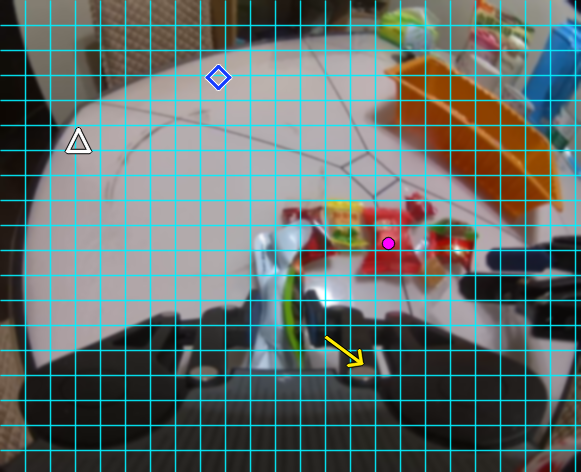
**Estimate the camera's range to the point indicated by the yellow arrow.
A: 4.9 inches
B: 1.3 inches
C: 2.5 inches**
C: 2.5 inches

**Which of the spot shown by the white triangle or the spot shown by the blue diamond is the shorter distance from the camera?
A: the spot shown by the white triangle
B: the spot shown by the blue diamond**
A: the spot shown by the white triangle

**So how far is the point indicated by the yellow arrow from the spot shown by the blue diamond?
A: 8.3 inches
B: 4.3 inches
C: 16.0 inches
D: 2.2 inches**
C: 16.0 inches

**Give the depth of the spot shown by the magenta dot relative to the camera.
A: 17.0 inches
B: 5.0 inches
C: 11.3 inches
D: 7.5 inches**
D: 7.5 inches

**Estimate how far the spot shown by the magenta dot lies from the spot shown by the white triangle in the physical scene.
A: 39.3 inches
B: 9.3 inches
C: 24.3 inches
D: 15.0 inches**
D: 15.0 inches

